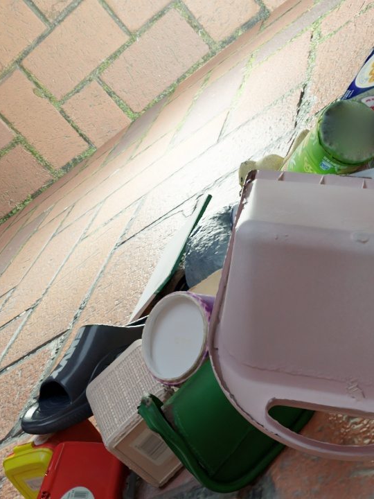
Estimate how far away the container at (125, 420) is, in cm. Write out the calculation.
Opposite edges: (106, 367), (175, 474)
Actual size ≈ 12.8 cm
Size in pixels = sqrt((175 - 106)^2 + (474 - 367)^2) = 127 px
Focal length ≈ 640 px
Depth = focal length * actual size / size in pixels = 640 * 12.8 / 127 = 64.5 cm
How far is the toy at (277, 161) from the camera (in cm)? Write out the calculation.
Opposite edges: (237, 172), (307, 134)
Actual size ≈ 12.3 cm
Size in pixels = sqrt((307 - 237)^2 + (172 - 134)^2) = 80 px
Depth = focal length * actual size / size in pixels = 640 * 12.3 / 80 = 98.4 cm
